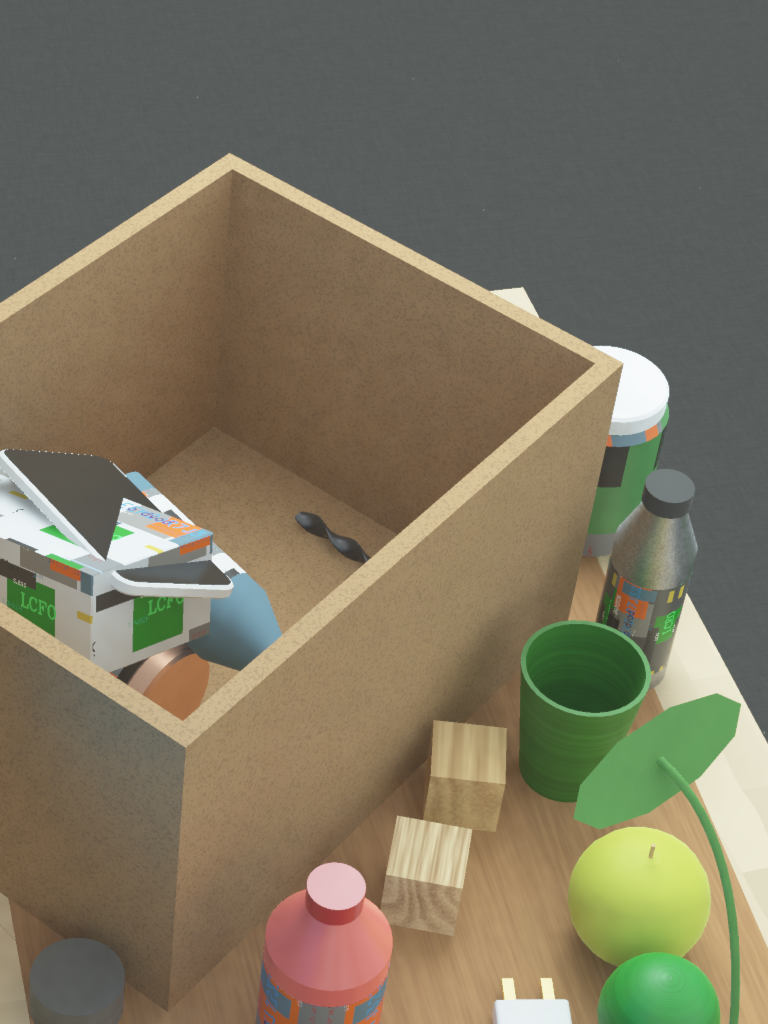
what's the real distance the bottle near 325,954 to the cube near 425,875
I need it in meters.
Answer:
The distance is about 0.14 m.
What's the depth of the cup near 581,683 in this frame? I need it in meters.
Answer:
Depth: 1.49 m.
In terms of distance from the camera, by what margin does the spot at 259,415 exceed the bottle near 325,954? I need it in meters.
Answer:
The spot at 259,415 sits 0.41 m further back.
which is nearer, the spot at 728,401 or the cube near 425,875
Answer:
The cube near 425,875 sits closer.
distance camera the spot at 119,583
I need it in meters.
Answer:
1.29 m from the camera.
